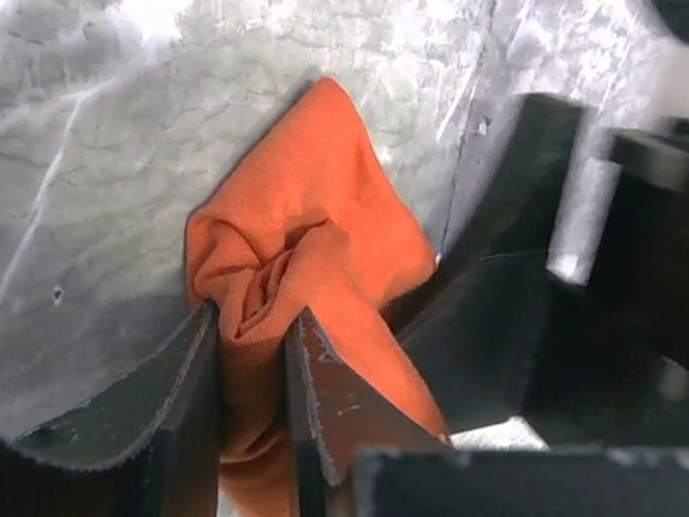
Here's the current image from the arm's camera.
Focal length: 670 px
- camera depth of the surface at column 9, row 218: 11.9 cm
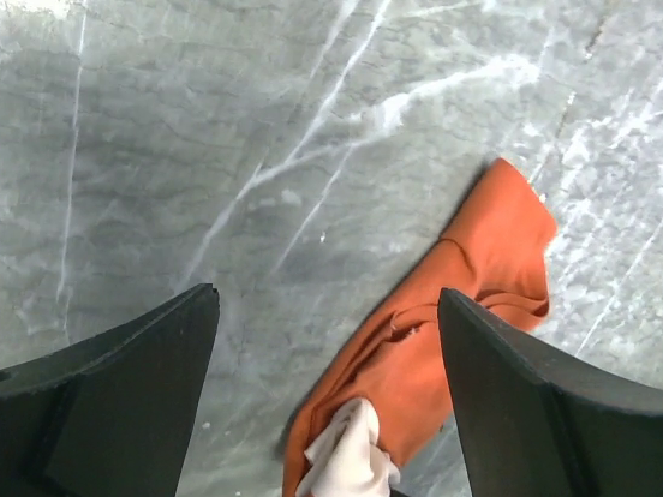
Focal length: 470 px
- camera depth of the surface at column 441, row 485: 30.1 cm
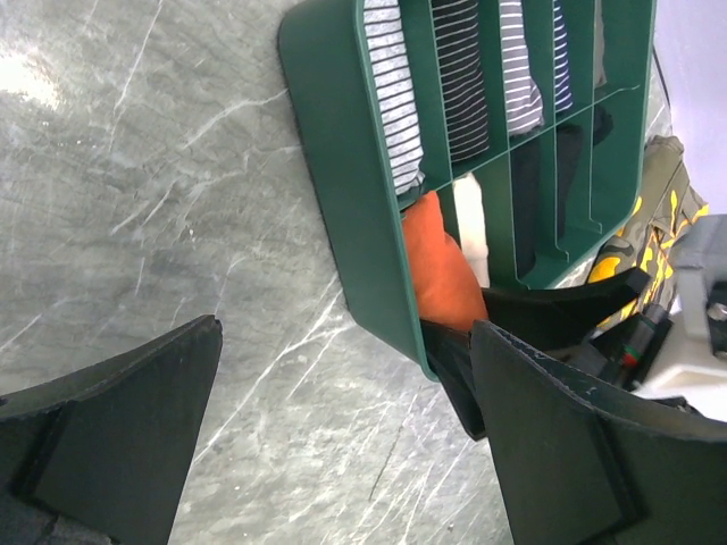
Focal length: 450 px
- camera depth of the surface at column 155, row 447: 10.3 cm
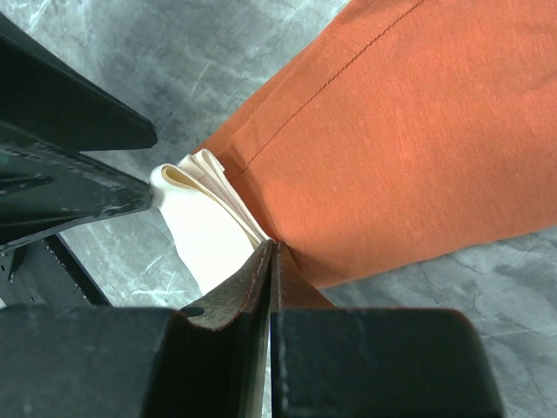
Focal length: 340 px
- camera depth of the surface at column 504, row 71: 9.1 cm
